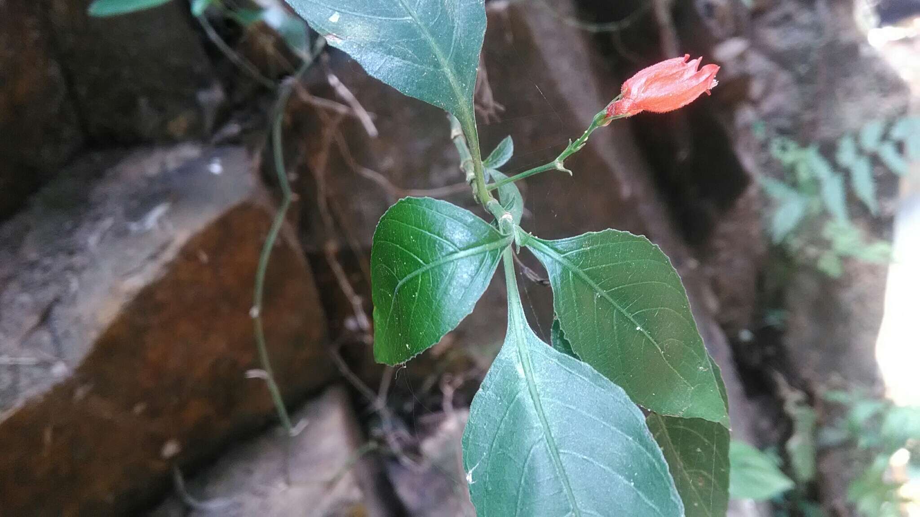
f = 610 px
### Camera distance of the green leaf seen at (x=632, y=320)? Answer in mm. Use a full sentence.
The green leaf seen at (x=632, y=320) sits 191 millimetres from the camera.

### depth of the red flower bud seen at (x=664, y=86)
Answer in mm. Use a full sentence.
The red flower bud seen at (x=664, y=86) has a depth from the camera of 183 millimetres.

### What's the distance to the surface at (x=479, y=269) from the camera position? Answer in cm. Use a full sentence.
The surface at (x=479, y=269) lies at roughly 19.0 centimetres from the camera.

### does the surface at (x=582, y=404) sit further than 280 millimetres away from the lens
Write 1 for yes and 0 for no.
0

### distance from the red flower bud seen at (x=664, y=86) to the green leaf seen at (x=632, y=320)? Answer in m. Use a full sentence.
Measured point to point, the red flower bud seen at (x=664, y=86) and the green leaf seen at (x=632, y=320) are 0.072 metres apart.

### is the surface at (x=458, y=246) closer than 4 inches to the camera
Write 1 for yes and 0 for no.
0

